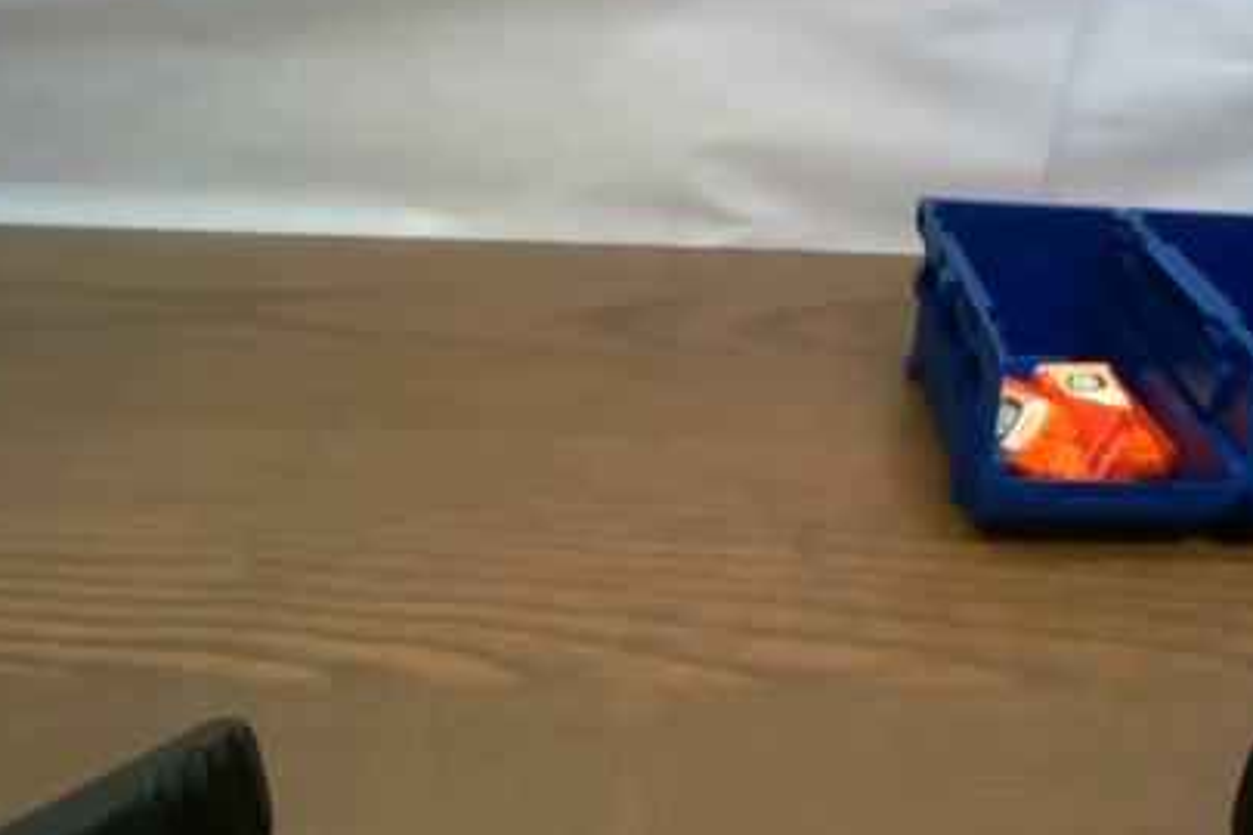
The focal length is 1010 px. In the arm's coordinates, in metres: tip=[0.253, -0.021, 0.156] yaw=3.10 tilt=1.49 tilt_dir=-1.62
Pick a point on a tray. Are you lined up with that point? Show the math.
Tray: pixel (954, 369)
Spot straight below the gripper: below the image
Gap right in the image ≈ 0.078 m
Gap up in the image ≈ 0.295 m
Image right, in the arm's axes = (cos(yaw), sin(yaw)) = (cos(3.10), sin(3.10)) = (-0.999, 0.042)
Image up, in the arm's axes = (-sin(yaw), cos(yaw)) = (-0.042, -0.999)
Move = gap right * image right + gap up * image up = 0.078 * (-0.999, 0.042) + 0.295 * (-0.042, -0.999) = (-0.090, -0.291) m
Target = tip + move = (0.253, -0.021) + (-0.090, -0.291) = (0.163, -0.312) m
Distance to move = sqrt((-0.090)^2 + (-0.291)^2) = 0.305 m
Lined up (within 0.02 m)? 0.305 >= 0.02, so no
